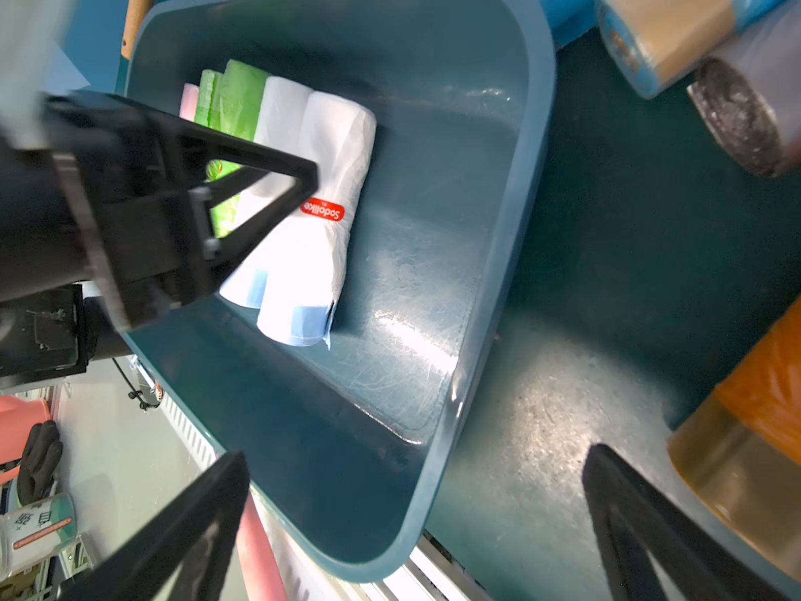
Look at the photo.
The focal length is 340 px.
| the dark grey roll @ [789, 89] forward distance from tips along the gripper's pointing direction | 2.2 in |
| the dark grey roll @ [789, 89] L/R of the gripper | right |
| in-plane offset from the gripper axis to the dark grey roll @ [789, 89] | right by 4.4 in, then up by 3.6 in |
